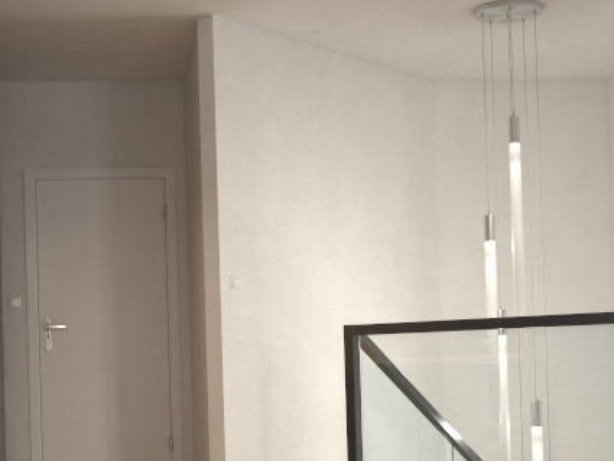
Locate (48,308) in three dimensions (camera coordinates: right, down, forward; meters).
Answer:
(-1.67, 0.50, 8.21)

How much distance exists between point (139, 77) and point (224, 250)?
1.97 metres

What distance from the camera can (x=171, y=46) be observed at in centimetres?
760

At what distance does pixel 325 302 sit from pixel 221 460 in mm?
1281

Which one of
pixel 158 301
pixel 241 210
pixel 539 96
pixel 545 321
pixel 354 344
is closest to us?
pixel 545 321

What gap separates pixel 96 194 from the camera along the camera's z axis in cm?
833

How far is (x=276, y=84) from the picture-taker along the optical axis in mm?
7343

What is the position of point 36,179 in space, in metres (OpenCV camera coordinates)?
(-1.75, -0.32, 8.29)

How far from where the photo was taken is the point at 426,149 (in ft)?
28.3

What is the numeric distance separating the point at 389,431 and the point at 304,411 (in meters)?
1.45

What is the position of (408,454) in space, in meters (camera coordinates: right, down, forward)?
(0.46, 1.03, 5.83)

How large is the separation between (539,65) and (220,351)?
308 centimetres

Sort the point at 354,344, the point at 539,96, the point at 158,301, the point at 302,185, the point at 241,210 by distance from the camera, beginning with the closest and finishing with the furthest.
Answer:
the point at 354,344 → the point at 241,210 → the point at 302,185 → the point at 158,301 → the point at 539,96

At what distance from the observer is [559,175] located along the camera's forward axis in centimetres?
880

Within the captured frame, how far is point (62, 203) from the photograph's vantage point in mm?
8294

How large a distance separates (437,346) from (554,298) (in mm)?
3132

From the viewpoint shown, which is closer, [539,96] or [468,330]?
[468,330]

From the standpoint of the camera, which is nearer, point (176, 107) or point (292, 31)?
point (292, 31)

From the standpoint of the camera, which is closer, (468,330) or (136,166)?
(468,330)

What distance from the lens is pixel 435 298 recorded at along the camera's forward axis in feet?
28.1

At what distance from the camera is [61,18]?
6901mm

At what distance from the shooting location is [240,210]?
698 centimetres

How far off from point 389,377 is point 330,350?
164cm
